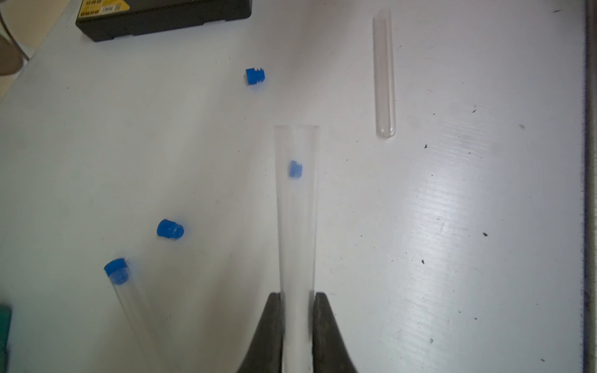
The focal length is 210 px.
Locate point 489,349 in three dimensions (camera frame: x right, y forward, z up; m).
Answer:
(0.147, 0.159, -0.117)

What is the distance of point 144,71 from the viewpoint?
28.0 centimetres

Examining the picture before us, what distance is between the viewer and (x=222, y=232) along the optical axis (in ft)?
0.68

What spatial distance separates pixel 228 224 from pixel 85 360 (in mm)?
172

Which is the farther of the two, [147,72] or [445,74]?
[147,72]

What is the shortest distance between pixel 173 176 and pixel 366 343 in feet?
0.79

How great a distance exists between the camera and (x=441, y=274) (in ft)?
0.57

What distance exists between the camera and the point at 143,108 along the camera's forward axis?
0.862ft

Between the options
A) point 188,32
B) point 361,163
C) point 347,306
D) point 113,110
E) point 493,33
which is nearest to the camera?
point 347,306

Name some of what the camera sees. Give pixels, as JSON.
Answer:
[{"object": "test tube", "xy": [295, 210]}]

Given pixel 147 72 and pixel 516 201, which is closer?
pixel 516 201

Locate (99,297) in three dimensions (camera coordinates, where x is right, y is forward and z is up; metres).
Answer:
(-0.197, 0.206, -0.103)

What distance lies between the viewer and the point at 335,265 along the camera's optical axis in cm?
18.6

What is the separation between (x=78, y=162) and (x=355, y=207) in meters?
0.33

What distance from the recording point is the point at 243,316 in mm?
185

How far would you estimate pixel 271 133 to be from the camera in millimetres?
229

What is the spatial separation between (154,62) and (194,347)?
32.5 cm

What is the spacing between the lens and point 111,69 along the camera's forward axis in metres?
0.29
